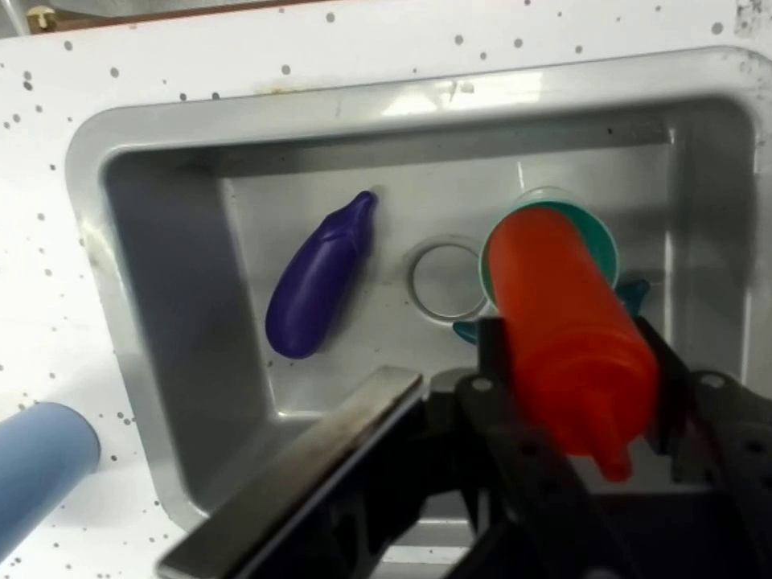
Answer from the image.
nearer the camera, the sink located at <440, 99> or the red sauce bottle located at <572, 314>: red sauce bottle
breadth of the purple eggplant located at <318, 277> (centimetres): 3.0
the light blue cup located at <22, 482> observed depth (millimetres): 223
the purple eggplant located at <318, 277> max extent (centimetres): 8.8
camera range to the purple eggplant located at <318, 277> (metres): 0.276
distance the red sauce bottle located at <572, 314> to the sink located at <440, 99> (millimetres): 89
